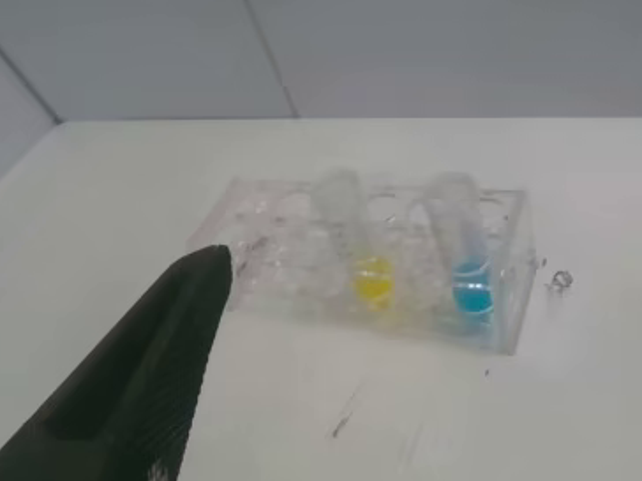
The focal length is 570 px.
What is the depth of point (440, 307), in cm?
42.0
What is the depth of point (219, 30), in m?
0.571
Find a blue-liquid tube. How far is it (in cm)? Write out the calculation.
Position in the image: (455, 235)
Edge pixels: (440, 251), (485, 244)
Size in pixels = √((485 - 440)² + (251 - 244)²) = 46 px
True size ≈ 2.7 cm
Distance = focal length · true size / size in pixels = 570 · 2.7 / 46 = 33.5 cm
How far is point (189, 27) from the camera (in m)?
0.579
